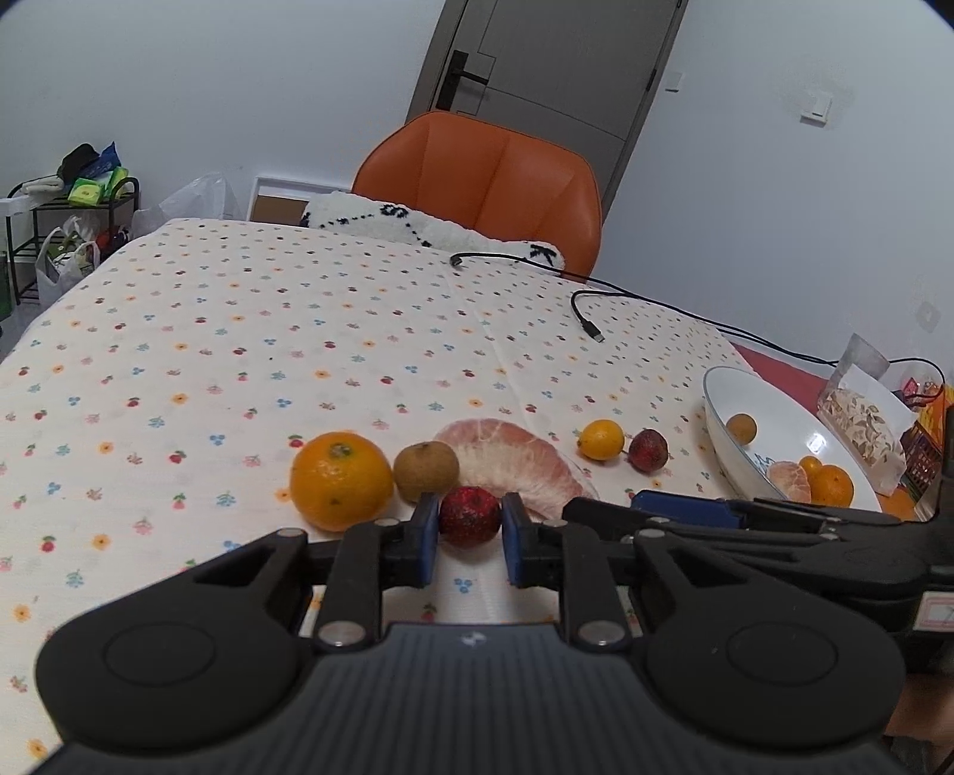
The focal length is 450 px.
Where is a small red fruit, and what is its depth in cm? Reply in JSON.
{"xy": [468, 520], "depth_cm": 14.3}
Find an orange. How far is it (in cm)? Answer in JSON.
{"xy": [343, 483], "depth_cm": 14.8}
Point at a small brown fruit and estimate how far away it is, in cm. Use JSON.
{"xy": [425, 467], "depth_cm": 17.8}
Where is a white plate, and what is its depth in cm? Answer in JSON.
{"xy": [790, 431], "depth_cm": 34.2}
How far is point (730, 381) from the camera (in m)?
0.342
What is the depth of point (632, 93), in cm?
139.0
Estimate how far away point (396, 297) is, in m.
0.344
